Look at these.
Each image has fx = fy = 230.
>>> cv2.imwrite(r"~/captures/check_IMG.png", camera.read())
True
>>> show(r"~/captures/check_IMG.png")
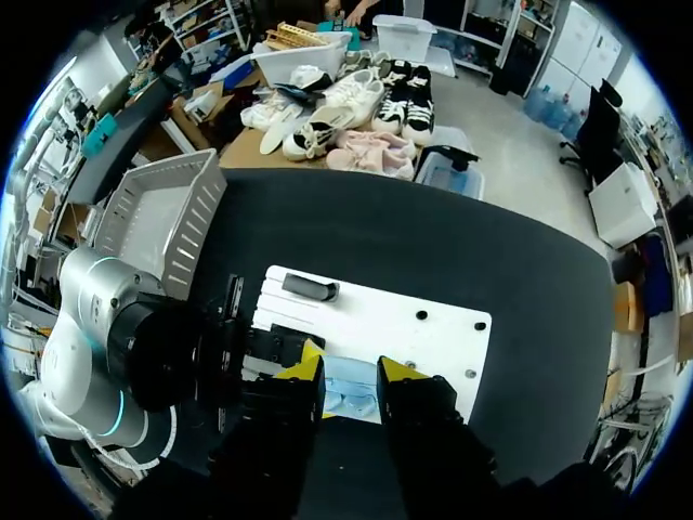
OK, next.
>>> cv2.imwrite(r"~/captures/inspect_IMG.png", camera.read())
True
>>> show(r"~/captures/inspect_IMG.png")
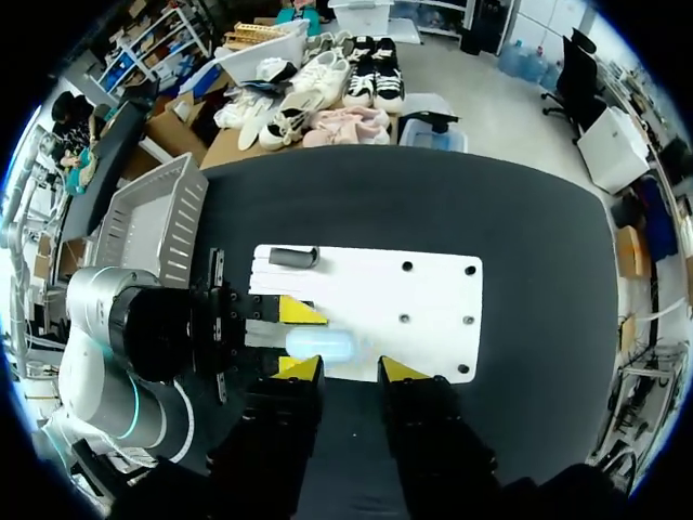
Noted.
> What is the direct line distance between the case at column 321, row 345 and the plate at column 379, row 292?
about 13.4 cm
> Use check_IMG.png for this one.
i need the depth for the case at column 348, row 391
about 13.2 cm
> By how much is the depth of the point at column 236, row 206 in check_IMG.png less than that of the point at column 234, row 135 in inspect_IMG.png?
33.6 cm
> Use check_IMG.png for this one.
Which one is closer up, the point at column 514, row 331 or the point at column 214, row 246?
the point at column 514, row 331
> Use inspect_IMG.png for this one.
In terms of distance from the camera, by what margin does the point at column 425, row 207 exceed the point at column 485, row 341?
about 4.0 cm
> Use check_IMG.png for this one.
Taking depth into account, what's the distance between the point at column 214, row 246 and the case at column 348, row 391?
about 30.1 cm
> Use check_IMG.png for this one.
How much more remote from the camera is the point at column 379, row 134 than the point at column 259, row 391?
about 49.0 cm
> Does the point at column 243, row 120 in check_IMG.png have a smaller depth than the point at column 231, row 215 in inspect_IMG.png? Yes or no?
no
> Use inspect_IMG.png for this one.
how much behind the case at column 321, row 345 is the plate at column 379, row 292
about 12.1 cm
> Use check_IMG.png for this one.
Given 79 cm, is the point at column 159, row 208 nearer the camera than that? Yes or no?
yes
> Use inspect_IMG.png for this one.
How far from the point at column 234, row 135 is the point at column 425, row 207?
about 78.4 cm
